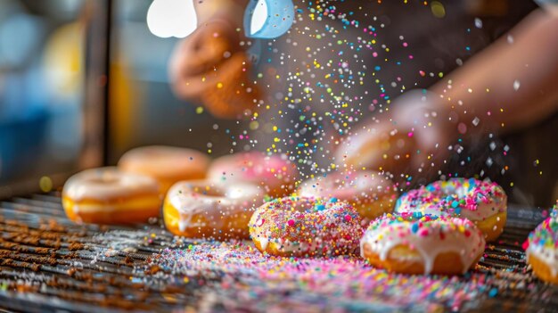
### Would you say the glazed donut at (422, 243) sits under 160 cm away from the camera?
Yes

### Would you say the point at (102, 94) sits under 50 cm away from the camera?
No

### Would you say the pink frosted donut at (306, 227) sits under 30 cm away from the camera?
No

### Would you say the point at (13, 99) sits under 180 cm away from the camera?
Yes

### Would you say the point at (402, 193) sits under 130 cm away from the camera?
Yes

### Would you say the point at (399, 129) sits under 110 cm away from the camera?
Yes

